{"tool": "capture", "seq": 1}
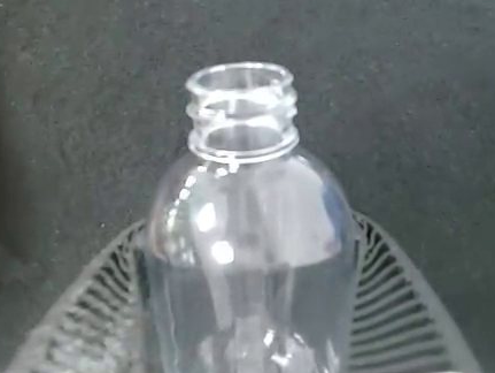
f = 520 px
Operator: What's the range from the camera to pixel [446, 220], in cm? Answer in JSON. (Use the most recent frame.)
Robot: {"value_cm": 20.9}
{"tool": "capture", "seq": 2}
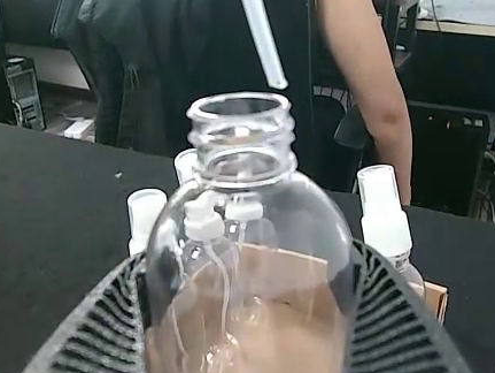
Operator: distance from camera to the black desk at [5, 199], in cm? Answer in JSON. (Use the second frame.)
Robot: {"value_cm": 49.3}
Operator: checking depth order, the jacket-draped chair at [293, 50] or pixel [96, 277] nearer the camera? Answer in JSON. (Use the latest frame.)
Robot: {"value": "pixel [96, 277]"}
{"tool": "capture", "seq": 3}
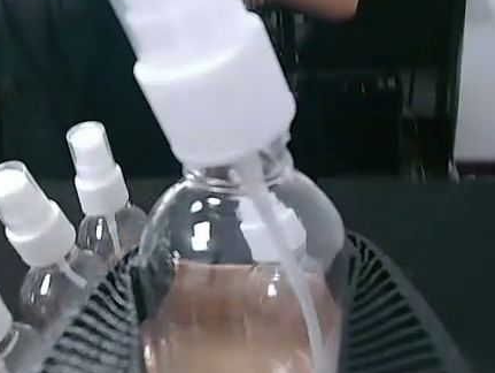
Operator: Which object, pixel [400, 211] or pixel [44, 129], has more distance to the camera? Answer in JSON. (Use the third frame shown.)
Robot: {"value": "pixel [44, 129]"}
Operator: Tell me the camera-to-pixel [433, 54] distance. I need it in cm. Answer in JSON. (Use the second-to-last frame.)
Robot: {"value_cm": 166.6}
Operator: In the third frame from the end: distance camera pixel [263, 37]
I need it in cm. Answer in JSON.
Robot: {"value_cm": 24.2}
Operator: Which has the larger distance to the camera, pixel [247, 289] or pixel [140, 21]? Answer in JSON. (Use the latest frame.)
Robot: {"value": "pixel [247, 289]"}
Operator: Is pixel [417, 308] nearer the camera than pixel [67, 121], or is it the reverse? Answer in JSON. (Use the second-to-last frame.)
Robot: {"value": "pixel [417, 308]"}
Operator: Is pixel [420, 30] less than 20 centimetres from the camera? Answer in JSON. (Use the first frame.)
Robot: {"value": false}
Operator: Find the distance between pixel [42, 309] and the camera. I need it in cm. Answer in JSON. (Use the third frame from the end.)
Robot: {"value_cm": 20.4}
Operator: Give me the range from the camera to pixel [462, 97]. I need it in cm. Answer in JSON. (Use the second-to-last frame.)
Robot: {"value_cm": 171.3}
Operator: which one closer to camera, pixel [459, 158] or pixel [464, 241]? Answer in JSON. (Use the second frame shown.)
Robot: {"value": "pixel [464, 241]"}
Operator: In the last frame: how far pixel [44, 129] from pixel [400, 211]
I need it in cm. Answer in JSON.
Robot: {"value_cm": 45.8}
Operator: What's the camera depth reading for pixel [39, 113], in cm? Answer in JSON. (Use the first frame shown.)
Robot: {"value_cm": 23.6}
